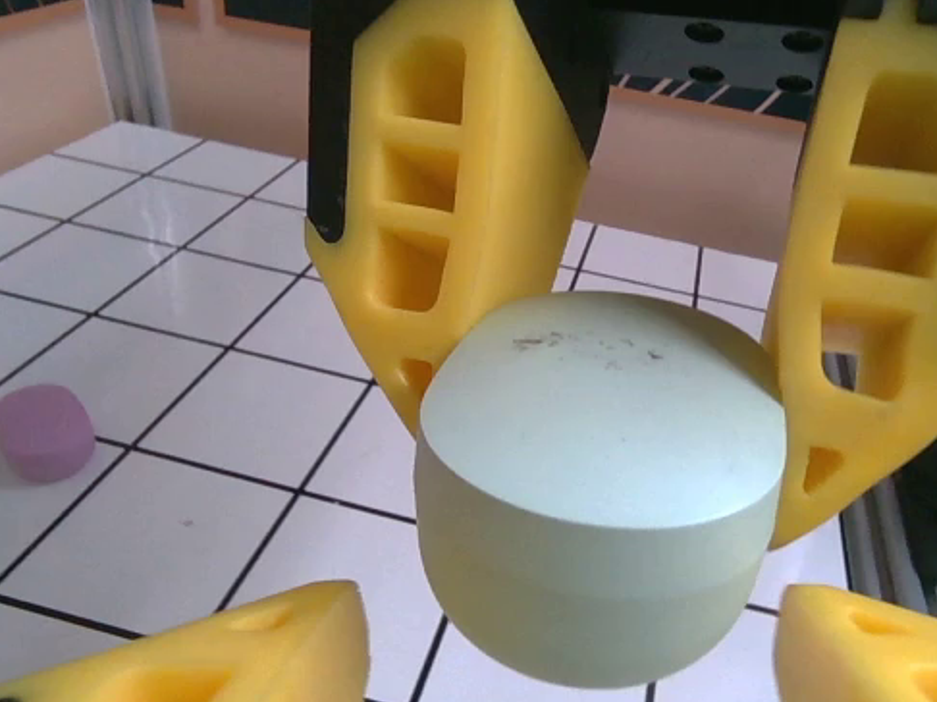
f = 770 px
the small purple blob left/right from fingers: Left by 27.2 cm
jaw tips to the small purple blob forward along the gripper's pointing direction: 26.4 cm
